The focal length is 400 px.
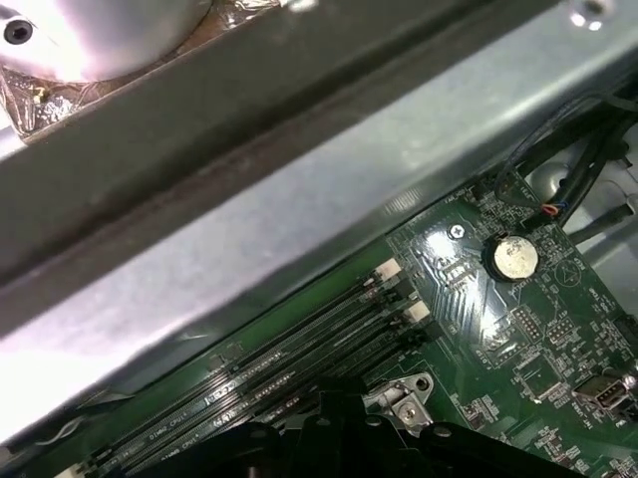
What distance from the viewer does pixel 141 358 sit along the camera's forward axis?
0.097 feet

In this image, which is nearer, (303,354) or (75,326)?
(75,326)

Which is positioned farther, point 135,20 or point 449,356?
point 135,20

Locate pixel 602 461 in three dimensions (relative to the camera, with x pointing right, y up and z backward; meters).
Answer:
(0.123, -0.094, -0.169)

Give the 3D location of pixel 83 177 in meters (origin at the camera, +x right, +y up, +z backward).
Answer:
(-0.018, 0.005, -0.030)

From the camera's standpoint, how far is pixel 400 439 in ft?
0.336

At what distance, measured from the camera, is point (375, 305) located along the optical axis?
0.176 m

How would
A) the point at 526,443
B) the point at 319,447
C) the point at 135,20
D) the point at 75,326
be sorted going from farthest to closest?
the point at 135,20
the point at 526,443
the point at 319,447
the point at 75,326

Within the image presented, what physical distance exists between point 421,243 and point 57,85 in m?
0.212

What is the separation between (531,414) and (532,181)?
0.379 feet

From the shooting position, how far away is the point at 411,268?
0.599 ft

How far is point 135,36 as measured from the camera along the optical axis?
20.3 cm

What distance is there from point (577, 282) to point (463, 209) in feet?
0.205

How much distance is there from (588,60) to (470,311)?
15.9 cm

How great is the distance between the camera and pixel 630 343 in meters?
0.177

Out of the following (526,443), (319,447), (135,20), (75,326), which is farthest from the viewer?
(135,20)

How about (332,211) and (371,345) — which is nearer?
(332,211)

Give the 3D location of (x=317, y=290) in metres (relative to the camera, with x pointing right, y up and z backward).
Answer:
(-0.001, -0.021, -0.179)

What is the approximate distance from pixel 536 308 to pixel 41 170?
0.196 meters

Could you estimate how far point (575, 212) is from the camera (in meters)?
0.203

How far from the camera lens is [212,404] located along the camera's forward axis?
17.0 cm

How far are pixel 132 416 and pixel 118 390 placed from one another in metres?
0.013

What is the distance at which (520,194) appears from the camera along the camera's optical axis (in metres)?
0.189
